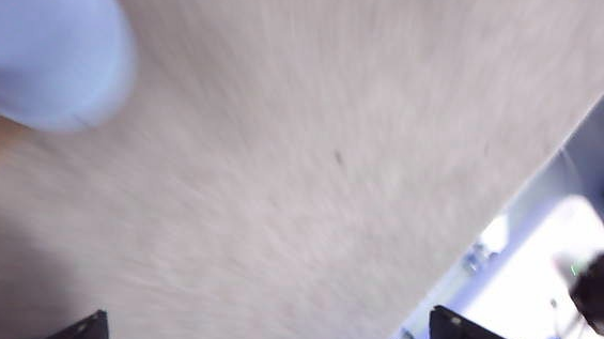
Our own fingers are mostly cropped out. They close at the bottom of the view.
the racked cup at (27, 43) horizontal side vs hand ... left
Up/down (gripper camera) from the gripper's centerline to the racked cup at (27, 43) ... up
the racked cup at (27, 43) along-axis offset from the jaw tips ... 0.039 meters
